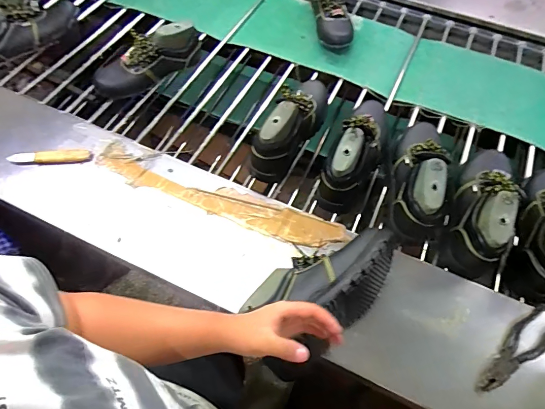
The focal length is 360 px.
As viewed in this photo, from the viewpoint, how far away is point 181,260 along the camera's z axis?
69.3 centimetres

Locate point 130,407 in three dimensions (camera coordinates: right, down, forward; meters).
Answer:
(-0.118, 0.168, 0.302)

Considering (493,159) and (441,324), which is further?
(493,159)

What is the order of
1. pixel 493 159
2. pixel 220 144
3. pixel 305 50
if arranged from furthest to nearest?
pixel 220 144
pixel 305 50
pixel 493 159

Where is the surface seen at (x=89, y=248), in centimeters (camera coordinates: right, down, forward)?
(-35.4, 8.6, 70.3)

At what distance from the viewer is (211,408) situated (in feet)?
1.827

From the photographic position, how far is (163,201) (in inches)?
29.41

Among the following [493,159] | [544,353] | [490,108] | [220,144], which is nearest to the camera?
[544,353]

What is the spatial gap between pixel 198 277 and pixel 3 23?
2.732 feet

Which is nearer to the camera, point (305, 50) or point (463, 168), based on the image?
point (463, 168)

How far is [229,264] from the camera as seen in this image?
69.1cm

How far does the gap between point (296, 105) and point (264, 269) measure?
0.345m

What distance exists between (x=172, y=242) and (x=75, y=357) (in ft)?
1.395

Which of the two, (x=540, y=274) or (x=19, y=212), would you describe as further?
(x=19, y=212)

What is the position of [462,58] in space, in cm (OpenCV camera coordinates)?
(55.8, -43.0, 106.8)

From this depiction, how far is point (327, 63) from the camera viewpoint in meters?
1.012

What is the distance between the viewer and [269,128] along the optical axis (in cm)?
72.2

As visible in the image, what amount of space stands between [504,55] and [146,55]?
1.073 meters

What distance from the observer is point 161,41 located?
0.888 m

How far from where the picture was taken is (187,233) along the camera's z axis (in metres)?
0.716

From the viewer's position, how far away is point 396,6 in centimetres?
121.3

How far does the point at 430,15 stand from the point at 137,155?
40.83 inches

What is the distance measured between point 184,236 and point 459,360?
539mm
